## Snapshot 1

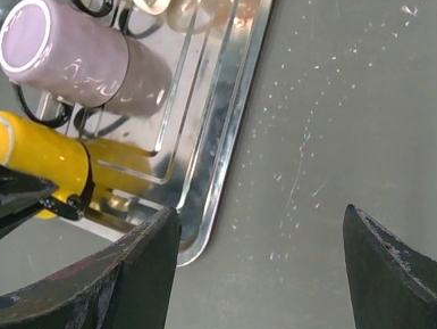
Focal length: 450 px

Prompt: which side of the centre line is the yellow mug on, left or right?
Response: Left.

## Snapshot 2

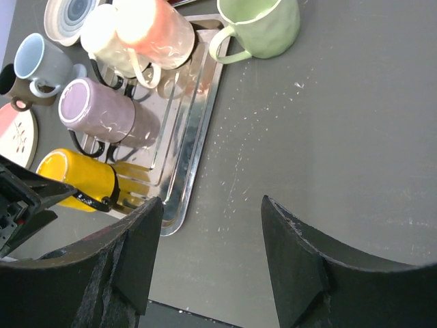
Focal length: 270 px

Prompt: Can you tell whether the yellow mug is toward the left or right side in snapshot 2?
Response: Left.

